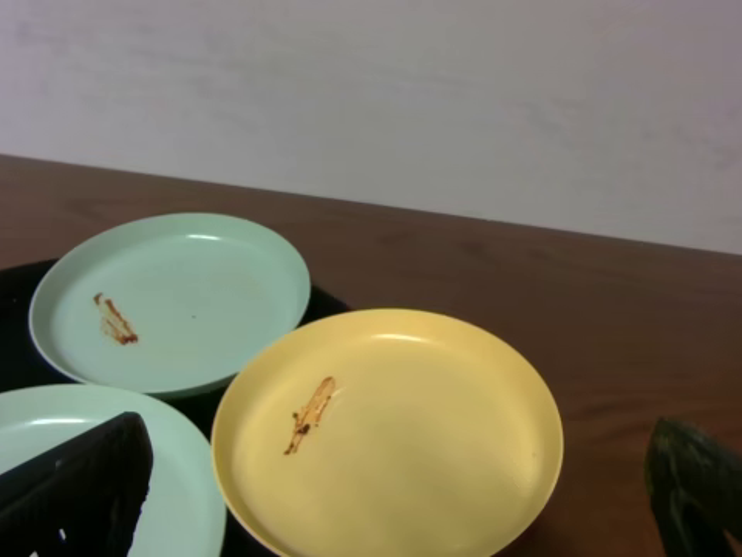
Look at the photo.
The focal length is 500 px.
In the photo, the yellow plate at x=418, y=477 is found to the right of the gripper.
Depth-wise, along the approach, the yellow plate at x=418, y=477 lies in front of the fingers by 5.0 inches.
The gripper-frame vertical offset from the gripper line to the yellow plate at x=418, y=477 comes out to 5.4 inches down.
